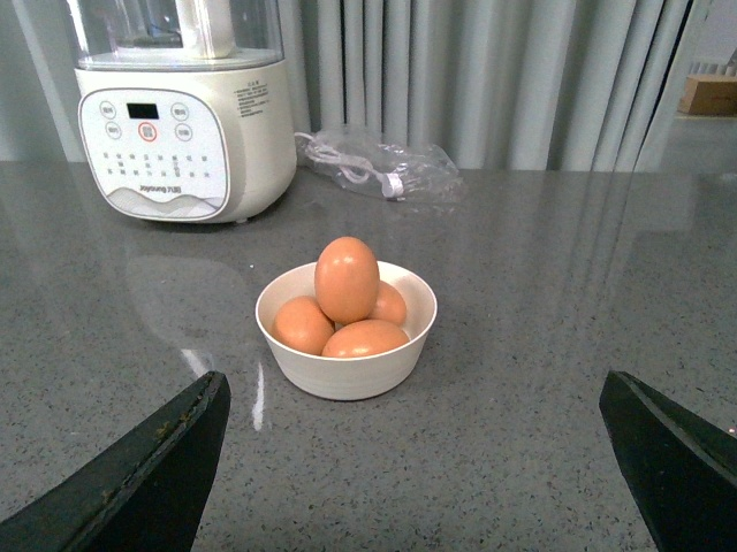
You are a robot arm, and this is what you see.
> Quick one: depth of pixel (560, 285), in centimeters?
41.1 cm
> Quick one: depth of pixel (211, 168), in centimeters?
45.1 cm
> Quick one: depth of pixel (136, 271), in centimeters?
43.3 cm
